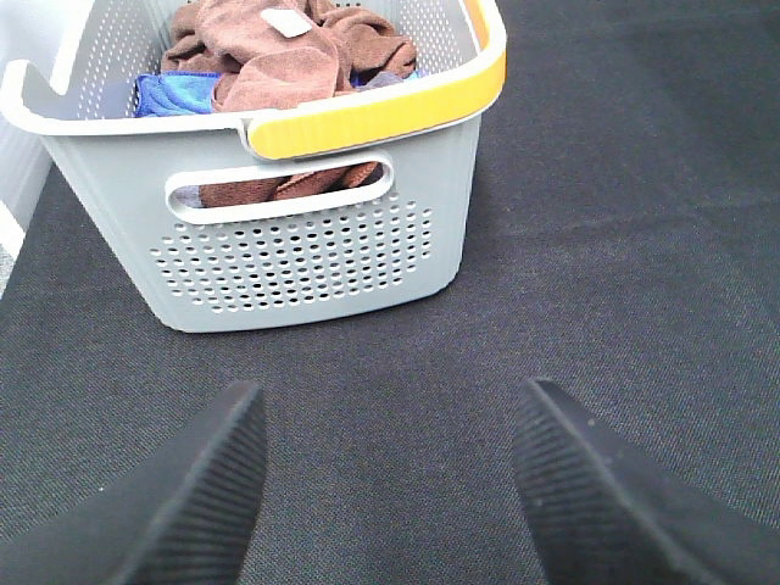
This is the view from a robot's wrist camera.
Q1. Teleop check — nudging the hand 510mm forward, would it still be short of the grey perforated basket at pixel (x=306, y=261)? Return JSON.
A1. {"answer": false}

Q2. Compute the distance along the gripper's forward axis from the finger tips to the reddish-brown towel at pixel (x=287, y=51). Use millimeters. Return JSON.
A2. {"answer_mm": 404}

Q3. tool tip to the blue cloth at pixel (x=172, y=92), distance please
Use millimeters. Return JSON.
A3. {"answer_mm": 442}

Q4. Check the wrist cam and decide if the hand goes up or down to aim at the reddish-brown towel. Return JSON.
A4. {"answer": "up"}

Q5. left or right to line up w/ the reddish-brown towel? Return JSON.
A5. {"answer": "left"}

